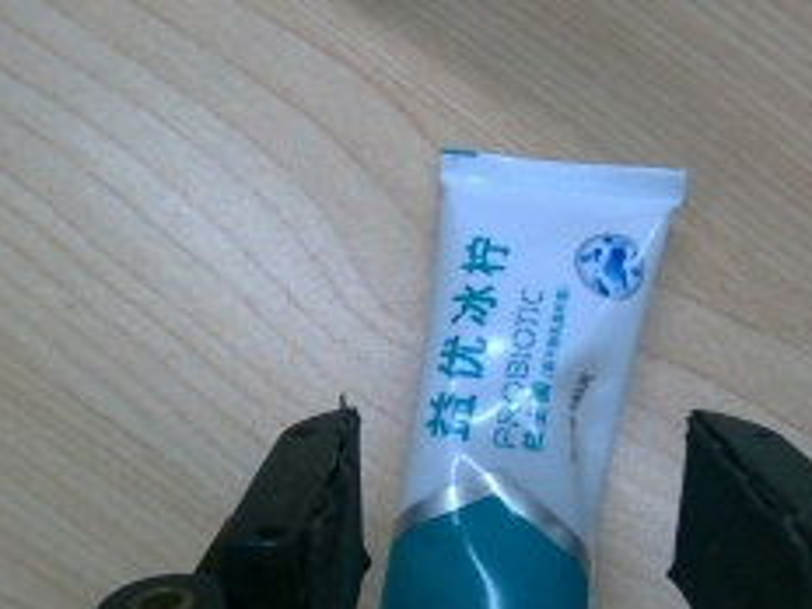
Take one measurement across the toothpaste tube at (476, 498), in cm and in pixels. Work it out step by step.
True size: about 3.3 cm
Edges: (403, 488), (597, 516)
Apparent size = sqrt((597 - 403)^2 + (516 - 488)^2) = 196 px
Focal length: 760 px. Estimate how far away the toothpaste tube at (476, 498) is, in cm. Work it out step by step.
Depth = focal length * true size / apparent size = 760 * 3.3 / 196 = 12.8 cm
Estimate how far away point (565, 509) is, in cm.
12.5
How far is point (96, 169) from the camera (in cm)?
15.3
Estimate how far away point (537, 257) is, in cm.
13.3
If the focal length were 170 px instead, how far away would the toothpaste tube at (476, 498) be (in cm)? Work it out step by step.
Depth = focal length * true size / apparent size = 170 * 3.3 / 196 = 2.9 cm
